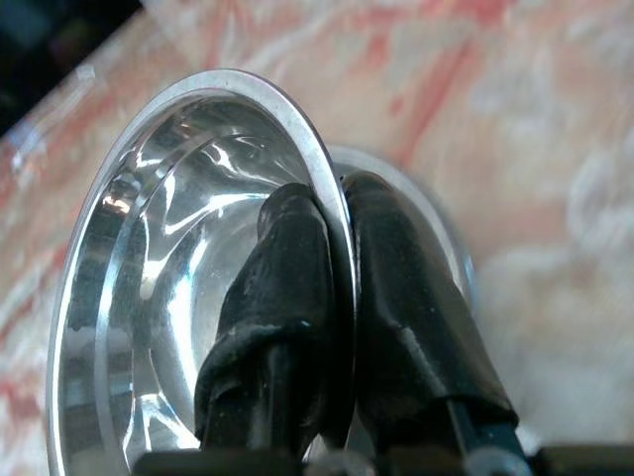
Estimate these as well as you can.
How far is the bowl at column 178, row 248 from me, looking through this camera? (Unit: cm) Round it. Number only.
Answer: 17
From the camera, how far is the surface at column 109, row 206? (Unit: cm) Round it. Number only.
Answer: 16
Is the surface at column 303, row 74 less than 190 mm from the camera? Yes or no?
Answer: No
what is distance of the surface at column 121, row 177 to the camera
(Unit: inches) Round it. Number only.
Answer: 6
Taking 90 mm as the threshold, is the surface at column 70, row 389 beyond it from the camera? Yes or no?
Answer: Yes
